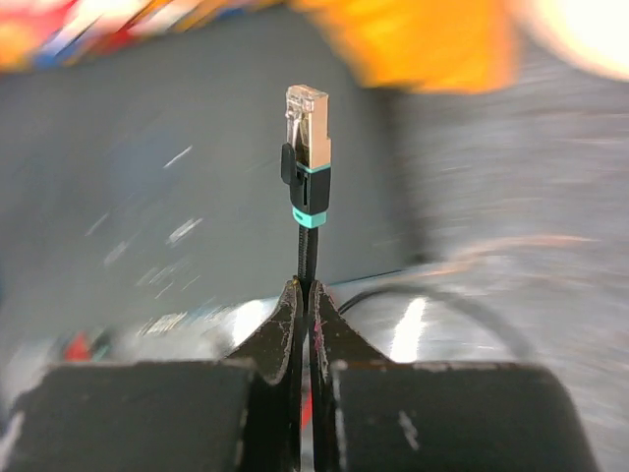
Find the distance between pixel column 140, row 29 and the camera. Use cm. Approximately 32 centimeters
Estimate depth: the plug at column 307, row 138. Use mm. Approximately 105 millimeters
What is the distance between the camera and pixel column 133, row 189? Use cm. Approximately 37 centimeters
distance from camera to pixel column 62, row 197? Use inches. Approximately 15 inches
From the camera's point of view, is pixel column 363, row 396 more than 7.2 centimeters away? No
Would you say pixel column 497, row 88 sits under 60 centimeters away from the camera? Yes
